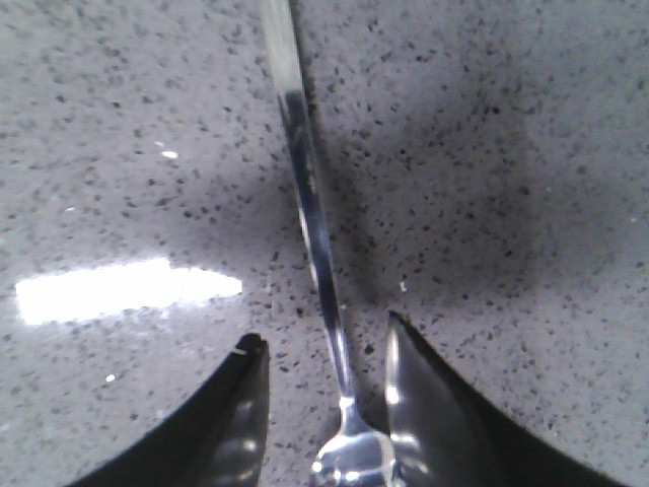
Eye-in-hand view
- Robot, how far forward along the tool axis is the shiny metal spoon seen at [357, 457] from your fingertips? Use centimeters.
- 3.7 centimeters
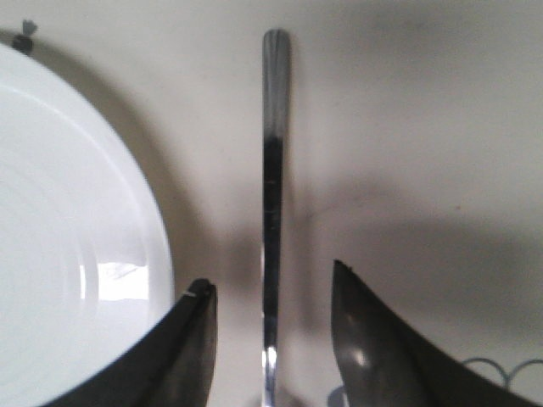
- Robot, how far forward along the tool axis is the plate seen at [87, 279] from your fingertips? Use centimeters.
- 4.2 centimeters
